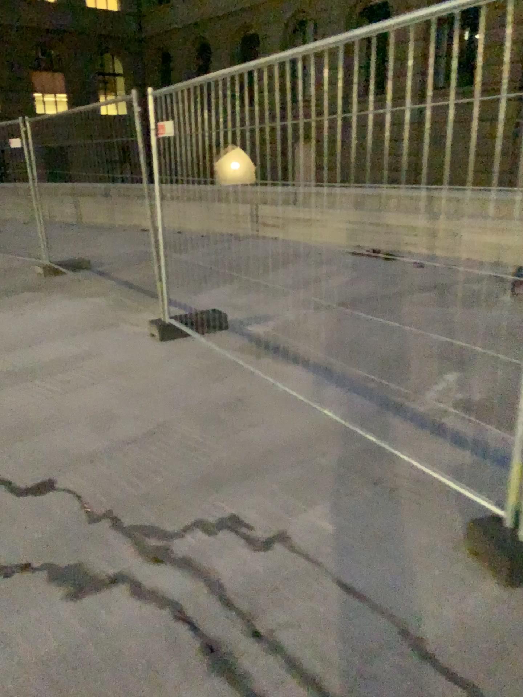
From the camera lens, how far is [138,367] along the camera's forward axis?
4242 millimetres

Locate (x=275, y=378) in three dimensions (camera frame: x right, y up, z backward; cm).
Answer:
(10, -26, -394)

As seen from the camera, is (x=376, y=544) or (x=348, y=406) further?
(x=348, y=406)

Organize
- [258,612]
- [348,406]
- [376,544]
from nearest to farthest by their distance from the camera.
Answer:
[258,612]
[376,544]
[348,406]

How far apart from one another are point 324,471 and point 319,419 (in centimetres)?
57

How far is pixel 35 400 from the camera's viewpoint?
3.76 meters

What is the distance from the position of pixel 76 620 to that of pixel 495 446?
213 cm

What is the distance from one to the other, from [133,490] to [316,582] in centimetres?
104

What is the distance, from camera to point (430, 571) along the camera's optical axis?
2105mm

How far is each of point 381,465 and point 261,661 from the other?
1.30 meters

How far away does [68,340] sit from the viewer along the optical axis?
4.95m

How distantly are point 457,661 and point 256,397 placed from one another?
2122 millimetres

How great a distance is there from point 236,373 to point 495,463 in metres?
1.88

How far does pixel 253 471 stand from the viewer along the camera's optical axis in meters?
2.85

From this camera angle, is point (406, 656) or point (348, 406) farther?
point (348, 406)

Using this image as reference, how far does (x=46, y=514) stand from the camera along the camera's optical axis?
2547mm

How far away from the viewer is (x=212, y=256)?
3990mm

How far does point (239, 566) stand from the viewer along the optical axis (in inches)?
86.1

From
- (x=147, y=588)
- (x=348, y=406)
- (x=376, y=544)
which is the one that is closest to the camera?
(x=147, y=588)

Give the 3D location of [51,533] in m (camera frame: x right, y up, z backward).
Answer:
(-0.88, -0.81, -2.42)

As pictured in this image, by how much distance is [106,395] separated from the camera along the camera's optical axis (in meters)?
3.80

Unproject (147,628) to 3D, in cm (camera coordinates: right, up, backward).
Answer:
(-38, -96, -190)
